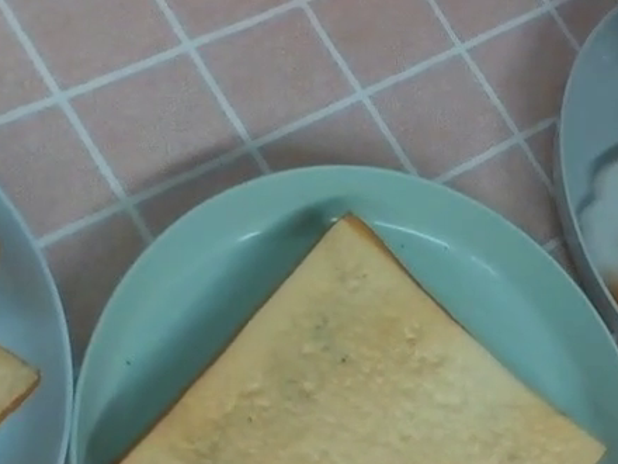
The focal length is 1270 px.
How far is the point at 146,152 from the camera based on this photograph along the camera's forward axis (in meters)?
0.426

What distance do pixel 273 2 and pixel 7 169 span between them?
0.122 m

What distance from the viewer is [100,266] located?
0.402 metres

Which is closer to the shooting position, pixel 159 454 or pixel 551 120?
pixel 159 454

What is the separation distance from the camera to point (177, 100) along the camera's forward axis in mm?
439

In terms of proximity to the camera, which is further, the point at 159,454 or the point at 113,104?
the point at 113,104

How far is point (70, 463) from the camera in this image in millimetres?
348

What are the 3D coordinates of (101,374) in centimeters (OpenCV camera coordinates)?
(-6.0, 4.1, 36.7)

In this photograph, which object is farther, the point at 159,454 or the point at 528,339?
the point at 528,339

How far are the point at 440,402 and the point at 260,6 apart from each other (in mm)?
172

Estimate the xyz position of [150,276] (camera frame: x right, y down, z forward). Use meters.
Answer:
(-0.046, 0.013, 0.376)

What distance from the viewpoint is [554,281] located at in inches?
17.01

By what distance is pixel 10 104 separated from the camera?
1.366 ft

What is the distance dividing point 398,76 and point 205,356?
143mm

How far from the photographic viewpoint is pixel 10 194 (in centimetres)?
40.1

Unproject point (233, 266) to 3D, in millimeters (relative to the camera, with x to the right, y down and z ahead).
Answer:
(-23, 11, 397)

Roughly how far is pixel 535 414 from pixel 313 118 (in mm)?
136

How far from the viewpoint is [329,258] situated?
382mm

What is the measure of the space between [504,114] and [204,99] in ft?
0.389

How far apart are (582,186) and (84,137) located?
183 mm

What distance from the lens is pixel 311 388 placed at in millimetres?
363
